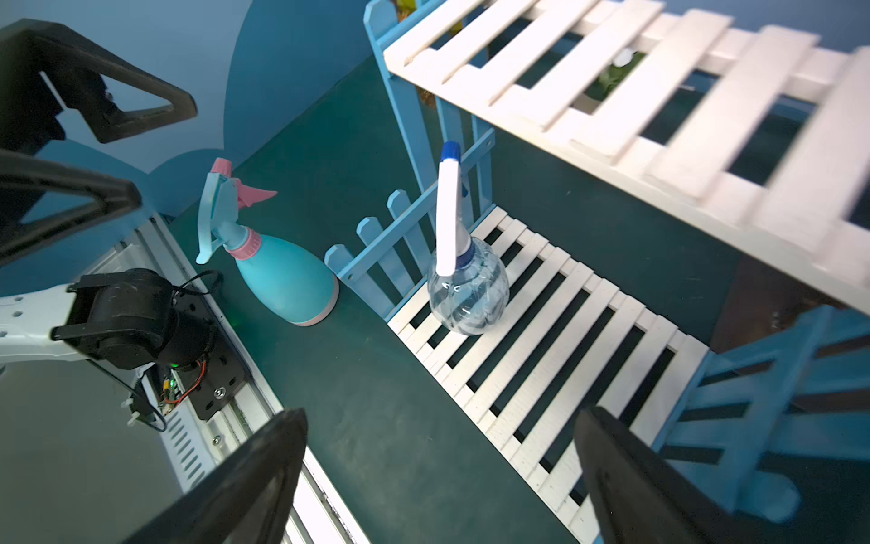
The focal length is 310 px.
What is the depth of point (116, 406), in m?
0.42
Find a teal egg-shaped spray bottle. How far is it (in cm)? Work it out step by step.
Location: (288, 278)
Opposite edges: (199, 203), (338, 293)
Size in the image = √((338 - 199)² + (293 - 203)²) = 166 px
Physical size ≈ 19.1 cm
Distance from the camera = focal length × physical size / size in the image = 310 × 19.1 / 166 = 35.7 cm
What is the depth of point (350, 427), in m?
0.35
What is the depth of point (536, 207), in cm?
45.0
